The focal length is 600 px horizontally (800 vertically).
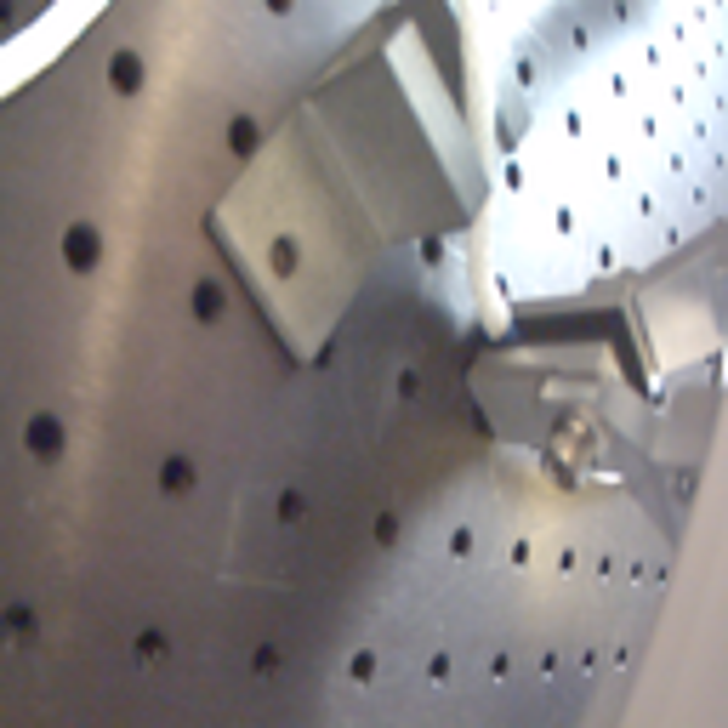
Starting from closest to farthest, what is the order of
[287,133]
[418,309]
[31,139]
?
[31,139]
[287,133]
[418,309]

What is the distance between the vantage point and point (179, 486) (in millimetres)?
109

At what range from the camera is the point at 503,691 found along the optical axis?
15.9 cm

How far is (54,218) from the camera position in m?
0.088

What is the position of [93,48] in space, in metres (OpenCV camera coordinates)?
(-0.048, -0.042, 0.090)

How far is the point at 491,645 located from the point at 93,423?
0.113m

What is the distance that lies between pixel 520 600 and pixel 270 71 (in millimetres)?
123

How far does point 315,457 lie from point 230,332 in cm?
2.6

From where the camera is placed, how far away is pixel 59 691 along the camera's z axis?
8.9cm

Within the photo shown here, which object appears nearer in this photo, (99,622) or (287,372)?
(99,622)

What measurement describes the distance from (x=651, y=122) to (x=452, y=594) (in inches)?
6.26

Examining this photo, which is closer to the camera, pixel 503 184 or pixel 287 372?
pixel 287 372

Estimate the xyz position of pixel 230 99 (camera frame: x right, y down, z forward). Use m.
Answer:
(-0.026, -0.038, 0.106)

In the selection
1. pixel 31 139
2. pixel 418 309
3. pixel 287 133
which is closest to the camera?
pixel 31 139

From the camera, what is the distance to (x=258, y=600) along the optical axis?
0.113 metres

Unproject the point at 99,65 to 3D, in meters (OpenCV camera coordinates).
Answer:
(-0.047, -0.039, 0.091)

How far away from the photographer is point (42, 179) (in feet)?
0.284

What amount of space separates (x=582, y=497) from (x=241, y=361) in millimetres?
119

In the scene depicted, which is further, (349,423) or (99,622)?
(349,423)

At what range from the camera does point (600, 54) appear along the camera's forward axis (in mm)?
184

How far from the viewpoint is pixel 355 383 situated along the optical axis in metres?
0.126

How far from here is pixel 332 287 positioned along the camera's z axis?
0.118m

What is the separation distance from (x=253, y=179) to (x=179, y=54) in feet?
0.074
